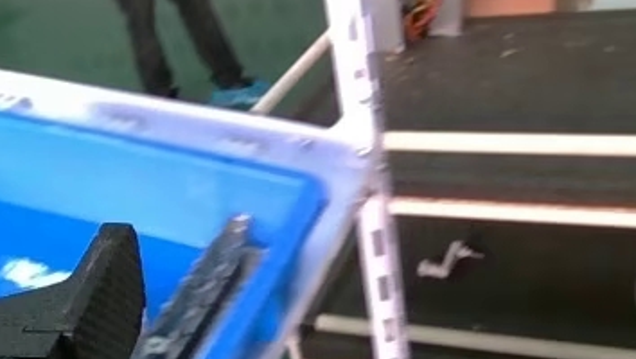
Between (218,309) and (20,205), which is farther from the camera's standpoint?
(20,205)

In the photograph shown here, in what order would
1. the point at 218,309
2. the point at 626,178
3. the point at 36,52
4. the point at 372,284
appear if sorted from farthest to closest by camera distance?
the point at 36,52, the point at 626,178, the point at 372,284, the point at 218,309

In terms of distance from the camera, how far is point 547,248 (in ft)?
5.22

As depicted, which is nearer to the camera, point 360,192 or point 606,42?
point 360,192

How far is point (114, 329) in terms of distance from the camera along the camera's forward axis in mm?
140

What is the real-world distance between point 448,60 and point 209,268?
3.767 feet

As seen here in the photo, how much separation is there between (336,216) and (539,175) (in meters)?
0.69

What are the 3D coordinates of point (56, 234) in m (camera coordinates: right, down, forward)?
(-0.187, 0.040, 0.567)

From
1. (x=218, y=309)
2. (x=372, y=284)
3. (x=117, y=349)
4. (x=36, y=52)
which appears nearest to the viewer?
(x=117, y=349)

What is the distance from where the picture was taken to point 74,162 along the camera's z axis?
0.56 m

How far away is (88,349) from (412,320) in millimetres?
1368

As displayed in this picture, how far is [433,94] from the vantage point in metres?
1.38

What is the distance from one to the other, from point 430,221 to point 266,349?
1.35 meters

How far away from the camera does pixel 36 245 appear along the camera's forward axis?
557 millimetres

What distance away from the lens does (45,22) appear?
4.72 metres

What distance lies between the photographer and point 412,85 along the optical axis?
4.748 ft

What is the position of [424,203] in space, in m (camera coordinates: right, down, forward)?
(0.164, 0.038, 1.194)

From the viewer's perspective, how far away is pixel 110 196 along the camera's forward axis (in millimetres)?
564

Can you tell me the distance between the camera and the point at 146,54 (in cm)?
368.9

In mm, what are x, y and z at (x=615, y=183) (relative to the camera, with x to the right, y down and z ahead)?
(412, 7, 1069)

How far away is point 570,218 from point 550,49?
0.51m

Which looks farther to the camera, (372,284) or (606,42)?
(606,42)

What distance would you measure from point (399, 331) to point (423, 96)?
733 millimetres
